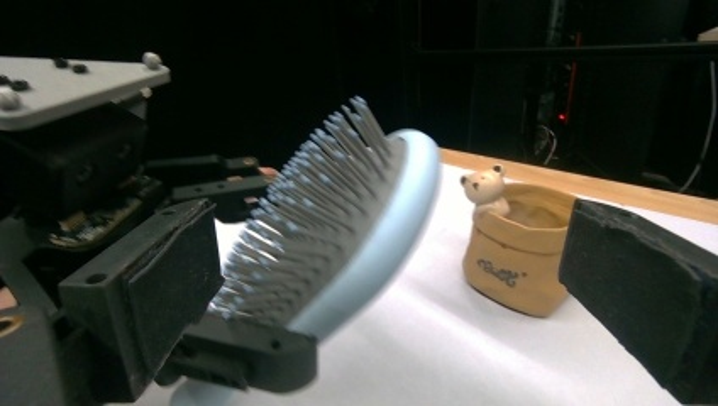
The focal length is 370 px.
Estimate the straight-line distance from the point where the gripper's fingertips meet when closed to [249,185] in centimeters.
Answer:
8.7

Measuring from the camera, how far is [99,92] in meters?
0.129

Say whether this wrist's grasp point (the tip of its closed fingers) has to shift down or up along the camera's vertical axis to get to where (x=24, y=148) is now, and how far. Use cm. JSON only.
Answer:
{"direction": "up", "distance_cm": 2.4}

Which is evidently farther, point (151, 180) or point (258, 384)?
point (151, 180)

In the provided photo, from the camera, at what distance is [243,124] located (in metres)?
1.225

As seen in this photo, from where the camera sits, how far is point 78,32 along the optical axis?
2.868 ft

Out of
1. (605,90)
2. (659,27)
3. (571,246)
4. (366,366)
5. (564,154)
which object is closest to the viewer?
(571,246)

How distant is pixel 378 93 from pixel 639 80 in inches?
37.94

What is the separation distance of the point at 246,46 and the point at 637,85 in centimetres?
139.3

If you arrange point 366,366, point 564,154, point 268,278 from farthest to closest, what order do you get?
point 564,154
point 366,366
point 268,278

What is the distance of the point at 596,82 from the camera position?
5.055 ft

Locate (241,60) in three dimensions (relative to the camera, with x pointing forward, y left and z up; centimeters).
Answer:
(115.3, 36.7, 44.9)

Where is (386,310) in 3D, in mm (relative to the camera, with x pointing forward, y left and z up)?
(296, -23, -87)

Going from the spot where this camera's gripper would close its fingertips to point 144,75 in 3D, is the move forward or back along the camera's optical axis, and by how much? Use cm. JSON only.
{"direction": "forward", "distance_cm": 3.2}

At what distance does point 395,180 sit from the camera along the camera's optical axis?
10.6 cm

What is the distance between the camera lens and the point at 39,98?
119 mm

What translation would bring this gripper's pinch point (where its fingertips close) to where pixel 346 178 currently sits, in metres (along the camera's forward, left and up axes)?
(0.005, 0.013, 0.014)

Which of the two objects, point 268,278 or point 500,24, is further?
point 500,24

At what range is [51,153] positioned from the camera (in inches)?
4.72

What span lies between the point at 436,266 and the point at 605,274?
25.8cm

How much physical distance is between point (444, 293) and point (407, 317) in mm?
41

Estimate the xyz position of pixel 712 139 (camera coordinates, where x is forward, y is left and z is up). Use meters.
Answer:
(1.295, -1.252, 0.224)

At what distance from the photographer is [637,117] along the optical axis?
53.61 inches

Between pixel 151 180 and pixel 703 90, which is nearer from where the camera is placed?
pixel 151 180

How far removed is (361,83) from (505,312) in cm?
133.7

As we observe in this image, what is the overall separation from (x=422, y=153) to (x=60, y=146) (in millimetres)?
121

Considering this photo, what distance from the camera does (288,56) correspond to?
49.47 inches
